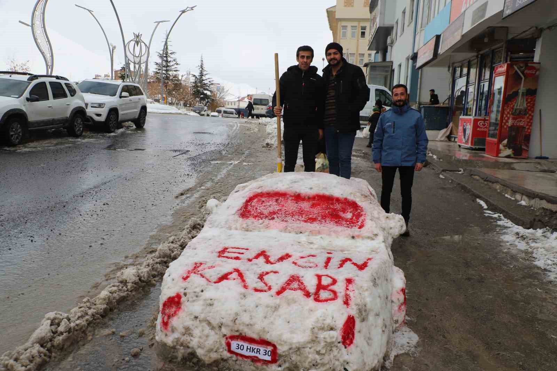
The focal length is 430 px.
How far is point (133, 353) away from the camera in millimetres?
2488

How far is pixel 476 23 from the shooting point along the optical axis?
10.8m

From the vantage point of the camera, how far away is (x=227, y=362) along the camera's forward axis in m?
2.21

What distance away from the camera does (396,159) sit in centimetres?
497

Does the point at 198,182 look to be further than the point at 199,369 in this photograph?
Yes

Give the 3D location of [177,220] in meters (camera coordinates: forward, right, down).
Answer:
(5.05, -1.20, 0.41)

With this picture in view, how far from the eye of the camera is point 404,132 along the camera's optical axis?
4.93 meters

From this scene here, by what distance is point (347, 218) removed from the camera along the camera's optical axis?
9.53 feet

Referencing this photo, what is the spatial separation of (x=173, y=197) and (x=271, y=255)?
3.97 meters

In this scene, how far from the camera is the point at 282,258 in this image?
2.47 metres

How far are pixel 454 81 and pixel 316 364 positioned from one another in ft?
61.1

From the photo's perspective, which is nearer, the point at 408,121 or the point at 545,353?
the point at 545,353

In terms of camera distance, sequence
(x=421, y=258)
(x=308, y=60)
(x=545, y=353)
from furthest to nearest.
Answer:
(x=308, y=60) → (x=421, y=258) → (x=545, y=353)

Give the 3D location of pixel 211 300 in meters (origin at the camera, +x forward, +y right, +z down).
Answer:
(2.20, -0.34, 0.59)

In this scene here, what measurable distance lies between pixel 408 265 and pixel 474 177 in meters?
4.86

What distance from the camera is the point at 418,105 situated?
21.4 meters

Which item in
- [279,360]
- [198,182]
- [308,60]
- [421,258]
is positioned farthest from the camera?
[198,182]

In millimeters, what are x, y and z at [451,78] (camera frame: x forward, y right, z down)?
(18578, 7487, -4637)

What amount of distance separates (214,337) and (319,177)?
63.3 inches

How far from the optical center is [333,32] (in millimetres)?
68062

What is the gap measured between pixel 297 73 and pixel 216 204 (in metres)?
2.78

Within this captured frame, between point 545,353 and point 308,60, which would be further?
point 308,60

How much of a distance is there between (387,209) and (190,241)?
3.20 meters
